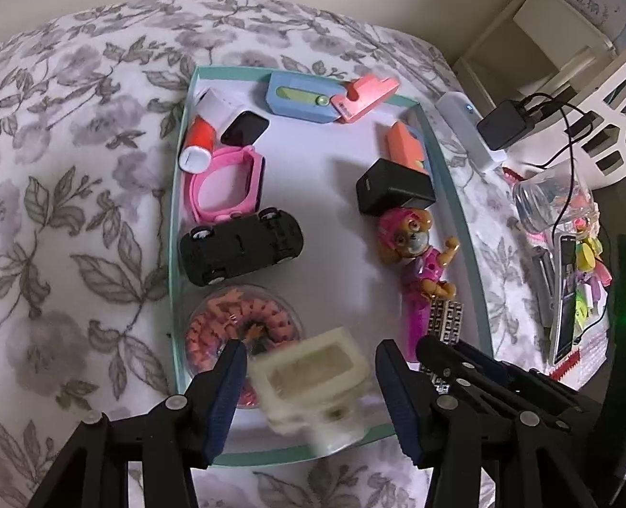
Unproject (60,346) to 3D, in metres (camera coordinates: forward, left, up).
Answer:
(0.135, 0.168, -0.058)

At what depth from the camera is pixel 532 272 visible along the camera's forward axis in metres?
0.30

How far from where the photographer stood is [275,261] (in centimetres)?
17.6

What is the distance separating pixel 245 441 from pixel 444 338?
14.5 centimetres

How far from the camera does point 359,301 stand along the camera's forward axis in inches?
8.26

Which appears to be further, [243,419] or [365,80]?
[365,80]

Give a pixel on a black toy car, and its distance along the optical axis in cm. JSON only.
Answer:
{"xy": [240, 246], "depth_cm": 17.1}

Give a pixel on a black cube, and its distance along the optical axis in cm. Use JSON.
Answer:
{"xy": [394, 186], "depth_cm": 20.0}

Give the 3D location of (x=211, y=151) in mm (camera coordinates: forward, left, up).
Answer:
(175, 65, 67)

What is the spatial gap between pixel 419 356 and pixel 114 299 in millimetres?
201

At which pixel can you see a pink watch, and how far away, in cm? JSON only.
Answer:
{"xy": [226, 186], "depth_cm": 20.7}

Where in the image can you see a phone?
(567, 297)

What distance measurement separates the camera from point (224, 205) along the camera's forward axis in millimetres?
202

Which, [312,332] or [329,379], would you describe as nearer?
[329,379]

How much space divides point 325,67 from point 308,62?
2.0 cm

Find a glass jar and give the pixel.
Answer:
[544, 200]

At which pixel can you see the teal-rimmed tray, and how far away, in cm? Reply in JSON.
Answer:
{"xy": [173, 239], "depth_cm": 15.6}

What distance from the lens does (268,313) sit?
0.16 m

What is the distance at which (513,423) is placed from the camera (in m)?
0.06

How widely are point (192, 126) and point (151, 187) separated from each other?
54mm

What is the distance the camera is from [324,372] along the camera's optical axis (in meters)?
0.13

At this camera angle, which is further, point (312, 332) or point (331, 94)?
point (331, 94)

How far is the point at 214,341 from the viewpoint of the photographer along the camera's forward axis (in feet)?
0.49
